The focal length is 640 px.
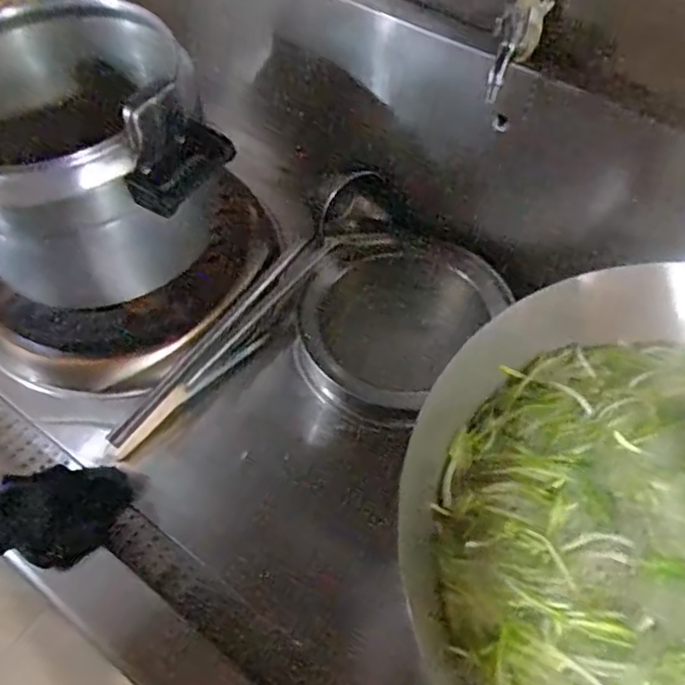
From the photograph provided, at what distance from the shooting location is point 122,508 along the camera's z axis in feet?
2.488

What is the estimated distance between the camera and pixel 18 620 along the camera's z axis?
4.329 feet

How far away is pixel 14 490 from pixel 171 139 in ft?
1.416

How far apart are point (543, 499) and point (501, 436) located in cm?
7.1

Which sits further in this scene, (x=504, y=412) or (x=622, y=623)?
(x=504, y=412)

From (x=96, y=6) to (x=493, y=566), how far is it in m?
0.782

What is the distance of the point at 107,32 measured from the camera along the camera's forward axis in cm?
81.7

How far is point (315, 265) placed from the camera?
950 millimetres

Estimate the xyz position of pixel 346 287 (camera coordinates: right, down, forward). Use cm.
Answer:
(0.6, -8.1, 95.4)

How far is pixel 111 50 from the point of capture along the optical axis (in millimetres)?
834

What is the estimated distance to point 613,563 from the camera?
0.566 m

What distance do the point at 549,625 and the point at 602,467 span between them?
166 mm

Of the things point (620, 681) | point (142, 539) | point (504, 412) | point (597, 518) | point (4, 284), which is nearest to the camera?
point (620, 681)

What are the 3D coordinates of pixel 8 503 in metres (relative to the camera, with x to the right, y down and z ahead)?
(-0.373, 0.180, 0.692)

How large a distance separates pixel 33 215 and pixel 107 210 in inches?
3.35

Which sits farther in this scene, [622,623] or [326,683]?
[326,683]

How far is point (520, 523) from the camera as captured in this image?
588mm

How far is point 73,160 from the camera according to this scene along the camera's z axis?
2.291ft

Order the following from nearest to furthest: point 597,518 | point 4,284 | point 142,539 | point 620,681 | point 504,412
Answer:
point 620,681, point 597,518, point 504,412, point 142,539, point 4,284

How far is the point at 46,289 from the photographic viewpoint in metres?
0.850

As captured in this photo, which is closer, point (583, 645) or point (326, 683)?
point (583, 645)

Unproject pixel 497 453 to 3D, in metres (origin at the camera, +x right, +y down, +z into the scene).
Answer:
(0.151, 0.109, 0.622)

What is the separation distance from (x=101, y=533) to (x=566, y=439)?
533 millimetres
